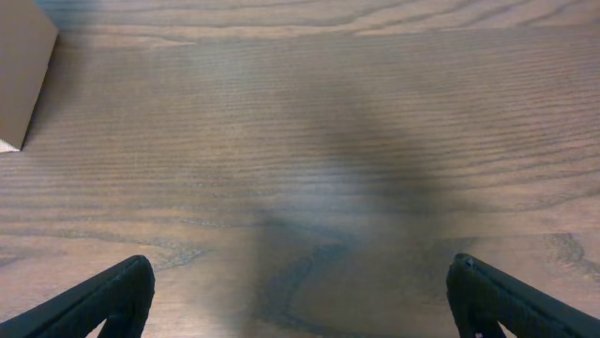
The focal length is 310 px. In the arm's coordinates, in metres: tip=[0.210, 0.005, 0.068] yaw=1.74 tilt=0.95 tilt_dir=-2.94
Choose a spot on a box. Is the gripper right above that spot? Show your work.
Box: pixel (28, 29)
Going straight down, the gripper lands at: (303, 305)
Error right in the picture ≈ -0.222 m
Error up in the picture ≈ 0.201 m
Picture right, in the arm's axes = (cos(yaw), sin(yaw)) = (cos(1.74), sin(1.74)) = (-0.168, 0.986)
Picture up, in the arm's axes = (-sin(yaw), cos(yaw)) = (-0.986, -0.168)
Move = error right × picture right + error up × picture up = -0.222 × (-0.168, 0.986) + 0.201 × (-0.986, -0.168) = (-0.161, -0.253) m
Target = tip + move = (0.210, 0.005) + (-0.161, -0.253) = (0.049, -0.248) m
Length of the move = √((-0.161)² + (-0.253)²) = 0.300 m
Lined up (within 0.02 m)? 0.300 ≥ 0.02, so no
